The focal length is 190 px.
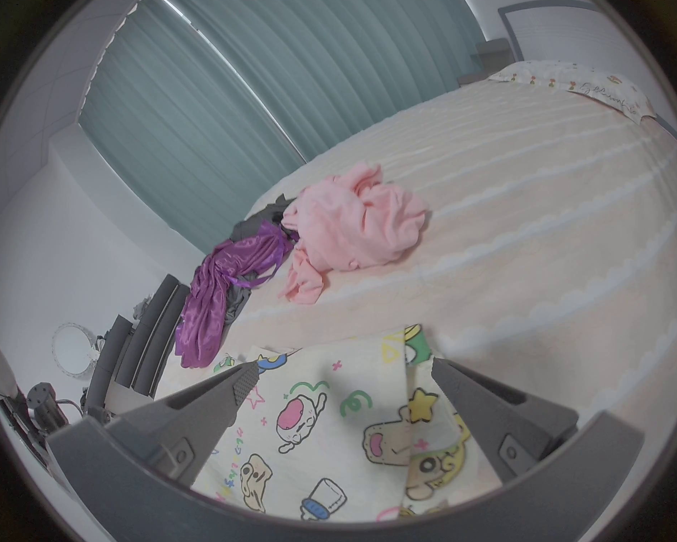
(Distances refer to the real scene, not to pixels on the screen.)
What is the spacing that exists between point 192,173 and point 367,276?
75.24 inches

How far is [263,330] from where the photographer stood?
26.4 centimetres

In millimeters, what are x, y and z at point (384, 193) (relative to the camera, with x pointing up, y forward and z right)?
(84, 191, 51)

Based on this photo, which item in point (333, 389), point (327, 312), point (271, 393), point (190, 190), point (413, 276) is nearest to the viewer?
point (333, 389)

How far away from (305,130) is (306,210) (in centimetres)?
131.3

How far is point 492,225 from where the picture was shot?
0.515ft

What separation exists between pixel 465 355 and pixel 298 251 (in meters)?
0.222

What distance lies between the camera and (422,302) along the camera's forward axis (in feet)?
0.522

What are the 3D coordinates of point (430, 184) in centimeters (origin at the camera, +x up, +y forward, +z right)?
(13.4, 25.5, 14.3)

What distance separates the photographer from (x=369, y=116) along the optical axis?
3.482ft

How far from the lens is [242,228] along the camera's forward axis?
0.389 meters

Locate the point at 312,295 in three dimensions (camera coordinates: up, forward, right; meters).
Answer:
(-0.033, 0.242, -0.034)

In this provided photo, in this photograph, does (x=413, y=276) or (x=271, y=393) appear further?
(x=413, y=276)

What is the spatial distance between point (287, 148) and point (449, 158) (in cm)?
132.9

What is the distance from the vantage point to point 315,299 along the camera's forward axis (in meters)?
0.240

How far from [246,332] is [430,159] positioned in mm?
456

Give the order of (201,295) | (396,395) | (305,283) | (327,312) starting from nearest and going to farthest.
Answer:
(396,395)
(327,312)
(305,283)
(201,295)

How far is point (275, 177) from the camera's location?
1.386 meters

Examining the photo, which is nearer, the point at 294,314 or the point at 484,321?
the point at 484,321

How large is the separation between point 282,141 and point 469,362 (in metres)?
1.571

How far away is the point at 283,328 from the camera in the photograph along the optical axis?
0.242m

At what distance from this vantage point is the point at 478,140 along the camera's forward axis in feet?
0.844

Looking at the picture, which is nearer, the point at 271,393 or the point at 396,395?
the point at 396,395
